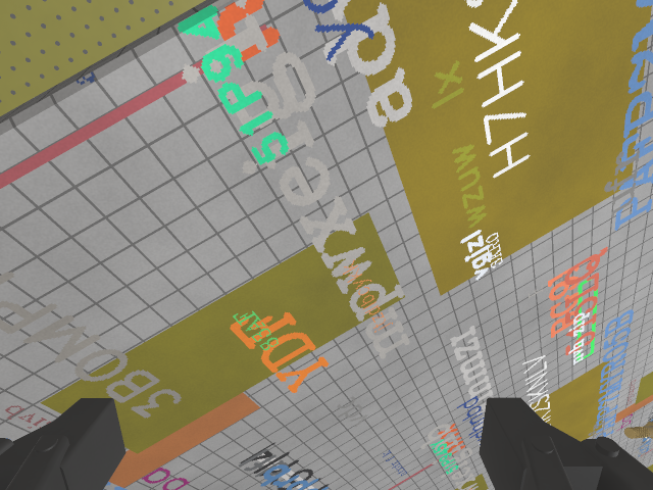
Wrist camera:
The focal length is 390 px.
Q: Judging from the image, how far is the bolt located at <640, 431> from the surface at <444, 460>? Round it.
A: approximately 24 centimetres
Q: How far away from the viewer does the surface at <324, 346> sit? Round it.
A: approximately 18 centimetres
Q: In this picture, how far from the camera is the bolt located at <640, 431>? Round it.
A: approximately 38 centimetres
Q: what depth is the surface at <249, 202> at
Round it.
A: approximately 13 centimetres
Q: Tell me the distance from the viewpoint to the surface at <106, 247>. Round it.
A: approximately 12 centimetres
